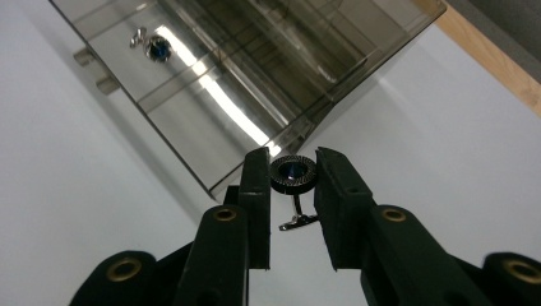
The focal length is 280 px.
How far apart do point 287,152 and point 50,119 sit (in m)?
0.208

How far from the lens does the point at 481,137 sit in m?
0.296

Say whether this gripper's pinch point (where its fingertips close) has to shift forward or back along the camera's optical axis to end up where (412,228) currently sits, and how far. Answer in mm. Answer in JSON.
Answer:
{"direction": "back", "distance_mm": 47}

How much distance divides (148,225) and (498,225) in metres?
0.323

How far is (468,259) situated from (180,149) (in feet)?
0.919

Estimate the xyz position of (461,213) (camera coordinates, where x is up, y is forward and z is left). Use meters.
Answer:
(-0.059, 0.265, -0.184)

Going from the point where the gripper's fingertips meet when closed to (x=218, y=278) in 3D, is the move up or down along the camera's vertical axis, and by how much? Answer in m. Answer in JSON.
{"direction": "down", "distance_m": 0.017}

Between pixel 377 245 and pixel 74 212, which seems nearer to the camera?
pixel 377 245

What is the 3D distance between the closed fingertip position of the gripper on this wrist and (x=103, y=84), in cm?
13.4

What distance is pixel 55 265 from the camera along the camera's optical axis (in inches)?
8.03

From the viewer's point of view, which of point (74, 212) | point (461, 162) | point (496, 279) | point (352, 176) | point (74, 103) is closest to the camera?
point (496, 279)

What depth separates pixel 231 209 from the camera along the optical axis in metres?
0.073

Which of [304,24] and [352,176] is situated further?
[304,24]

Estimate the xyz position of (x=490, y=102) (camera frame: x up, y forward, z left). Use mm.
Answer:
(57, 313, -251)

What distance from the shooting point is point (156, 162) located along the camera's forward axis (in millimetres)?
238

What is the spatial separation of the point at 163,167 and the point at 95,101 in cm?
8.9

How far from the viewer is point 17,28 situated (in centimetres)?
25.7

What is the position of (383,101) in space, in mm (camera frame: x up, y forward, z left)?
(54, 292, -120)

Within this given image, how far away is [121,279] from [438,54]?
14.94 inches

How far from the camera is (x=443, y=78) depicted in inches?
12.34

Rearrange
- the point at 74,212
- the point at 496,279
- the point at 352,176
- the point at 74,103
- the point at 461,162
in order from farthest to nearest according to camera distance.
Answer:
the point at 461,162
the point at 74,103
the point at 74,212
the point at 352,176
the point at 496,279

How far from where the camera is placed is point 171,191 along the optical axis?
23.2 centimetres

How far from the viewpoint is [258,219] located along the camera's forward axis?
0.077m

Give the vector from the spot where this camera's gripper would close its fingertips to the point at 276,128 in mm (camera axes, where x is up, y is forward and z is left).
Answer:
(30, 150, 3)

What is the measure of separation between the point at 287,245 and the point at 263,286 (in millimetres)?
37

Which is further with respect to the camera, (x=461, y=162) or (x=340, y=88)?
(x=461, y=162)

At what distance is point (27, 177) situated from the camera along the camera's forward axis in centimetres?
21.9
